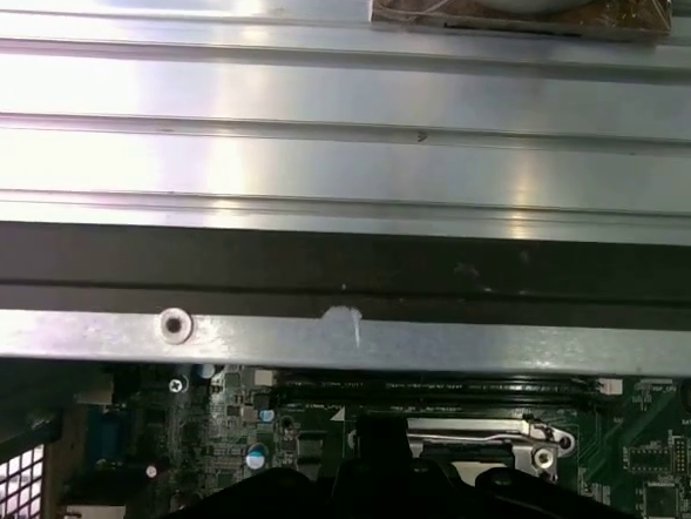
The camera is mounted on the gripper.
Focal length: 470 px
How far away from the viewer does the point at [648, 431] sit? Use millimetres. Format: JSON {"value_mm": 211}
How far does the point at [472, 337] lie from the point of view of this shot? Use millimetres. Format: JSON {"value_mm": 64}
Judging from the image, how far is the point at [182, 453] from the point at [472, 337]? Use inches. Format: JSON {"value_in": 7.3}
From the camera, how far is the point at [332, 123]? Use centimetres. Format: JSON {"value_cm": 24.5}
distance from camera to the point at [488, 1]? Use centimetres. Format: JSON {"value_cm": 23.4}
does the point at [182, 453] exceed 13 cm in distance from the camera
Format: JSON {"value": true}
